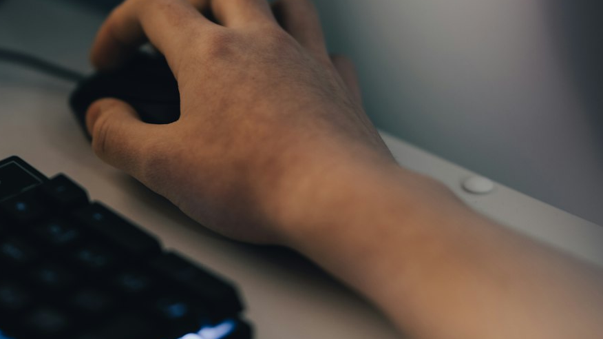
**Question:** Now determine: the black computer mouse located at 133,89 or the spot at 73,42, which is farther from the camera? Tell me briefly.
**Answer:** Farther: the spot at 73,42

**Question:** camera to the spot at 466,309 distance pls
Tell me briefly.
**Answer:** About 25.8 in from the camera.

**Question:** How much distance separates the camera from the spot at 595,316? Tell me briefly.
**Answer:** 25.8 in.

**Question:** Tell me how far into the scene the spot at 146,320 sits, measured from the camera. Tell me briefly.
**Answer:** The camera is 26.5 in from the spot at 146,320.

